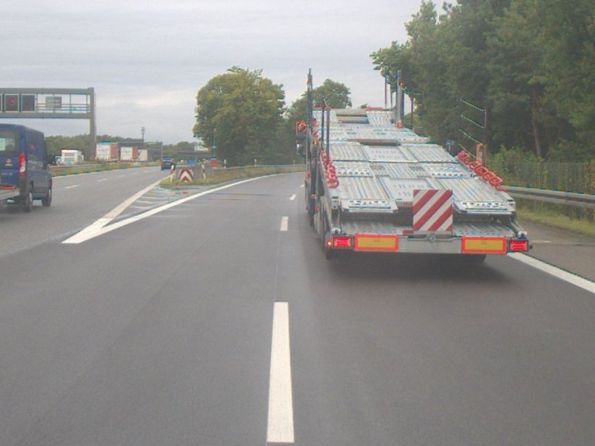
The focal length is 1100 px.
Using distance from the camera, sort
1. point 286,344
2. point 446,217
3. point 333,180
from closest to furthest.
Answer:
point 286,344 < point 446,217 < point 333,180

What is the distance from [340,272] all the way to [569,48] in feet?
81.6

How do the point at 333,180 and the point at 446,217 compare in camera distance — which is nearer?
the point at 446,217

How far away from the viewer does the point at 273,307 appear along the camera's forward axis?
11.8 metres

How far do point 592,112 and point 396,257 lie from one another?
24.0m

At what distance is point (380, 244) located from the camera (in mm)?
13532

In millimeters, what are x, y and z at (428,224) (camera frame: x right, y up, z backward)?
(1571, -14, -13404)

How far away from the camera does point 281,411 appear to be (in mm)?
6801

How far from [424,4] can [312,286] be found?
66.6m

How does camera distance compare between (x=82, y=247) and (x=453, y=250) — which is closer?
(x=453, y=250)

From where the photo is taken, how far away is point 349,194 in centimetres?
1351

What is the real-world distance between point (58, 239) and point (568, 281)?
9850mm

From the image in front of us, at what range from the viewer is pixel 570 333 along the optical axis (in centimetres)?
1031

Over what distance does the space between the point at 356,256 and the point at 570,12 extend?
82.7 feet

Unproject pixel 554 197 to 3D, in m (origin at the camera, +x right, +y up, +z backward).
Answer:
(6.99, 0.69, -30.45)

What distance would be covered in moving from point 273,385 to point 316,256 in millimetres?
5945

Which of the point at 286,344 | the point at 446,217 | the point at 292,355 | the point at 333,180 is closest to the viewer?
the point at 292,355

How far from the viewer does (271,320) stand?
10522mm

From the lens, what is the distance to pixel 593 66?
35.5 metres

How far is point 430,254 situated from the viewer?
44.6ft

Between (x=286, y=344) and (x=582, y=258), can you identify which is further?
(x=582, y=258)

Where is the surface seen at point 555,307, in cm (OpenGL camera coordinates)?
(279, -87, -1219)

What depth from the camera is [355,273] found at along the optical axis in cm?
1372
